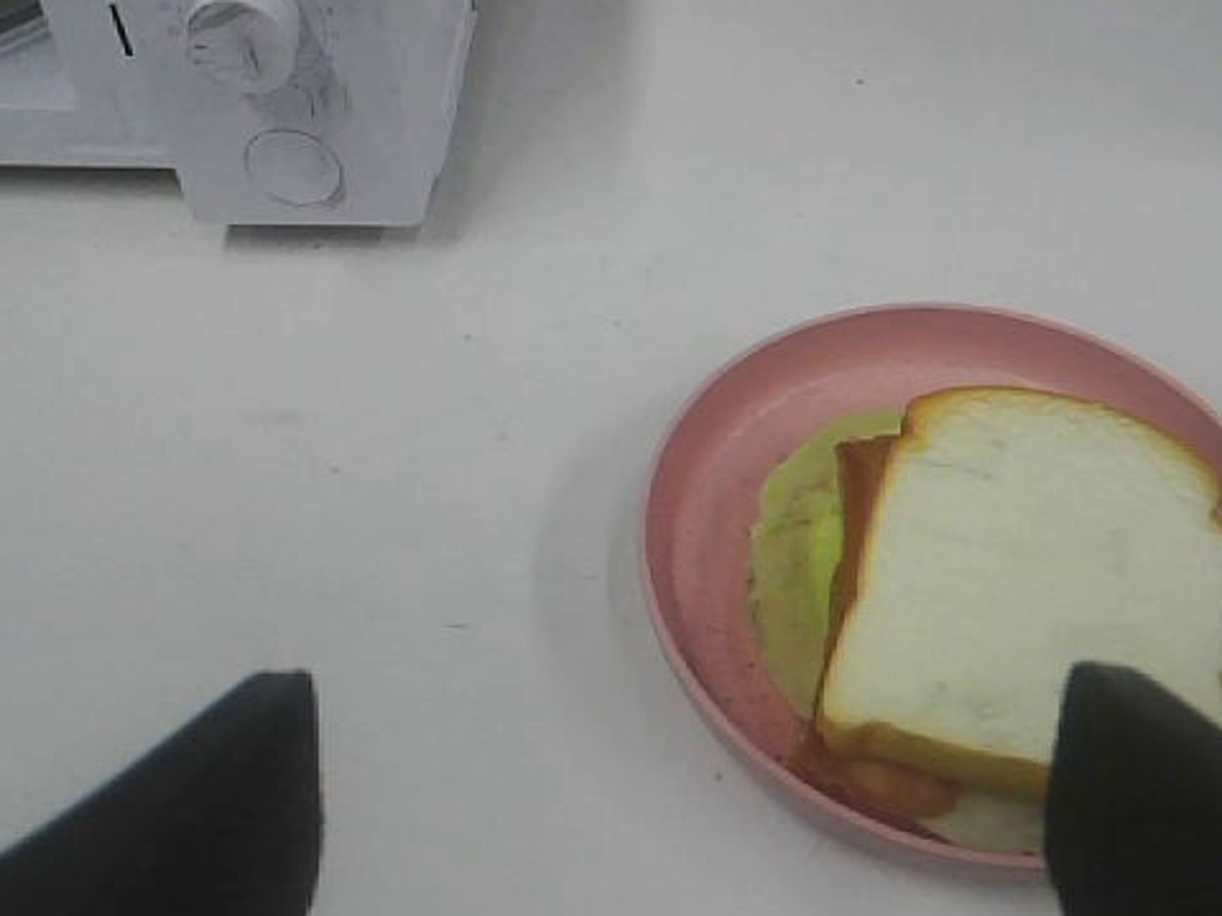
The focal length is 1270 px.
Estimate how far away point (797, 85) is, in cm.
60.7
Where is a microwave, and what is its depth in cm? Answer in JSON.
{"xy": [246, 29], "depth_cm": 42.8}
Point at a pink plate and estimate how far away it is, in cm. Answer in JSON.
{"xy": [881, 355], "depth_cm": 46.6}
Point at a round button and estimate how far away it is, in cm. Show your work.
Pixel: (292, 164)
Edge pixels: (248, 168), (340, 168)
Size in pixels = 340 - 248 = 92 px
Actual size ≈ 3.5 cm
Depth = focal length * actual size / size in pixels = 1270 * 3.5 / 92 = 48.3 cm
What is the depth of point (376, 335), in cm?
49.6
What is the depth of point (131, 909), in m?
0.081
